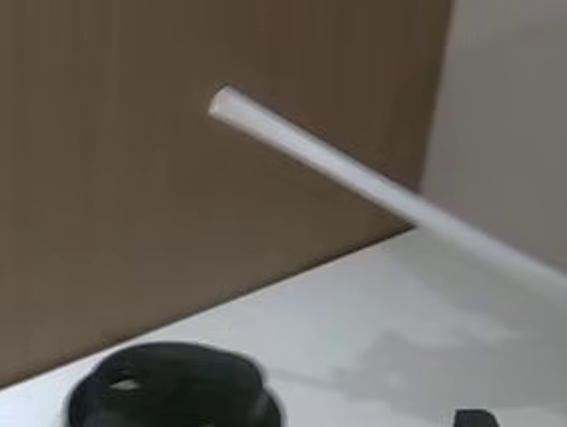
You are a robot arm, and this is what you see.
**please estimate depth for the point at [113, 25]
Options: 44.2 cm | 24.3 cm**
44.2 cm

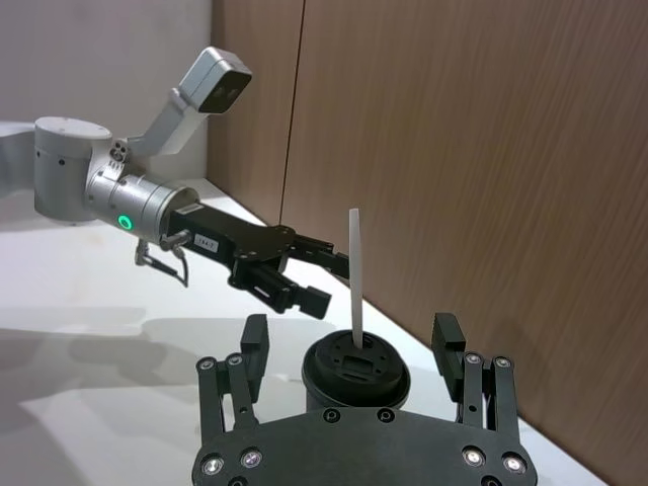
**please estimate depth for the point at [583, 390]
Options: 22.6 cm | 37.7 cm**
37.7 cm

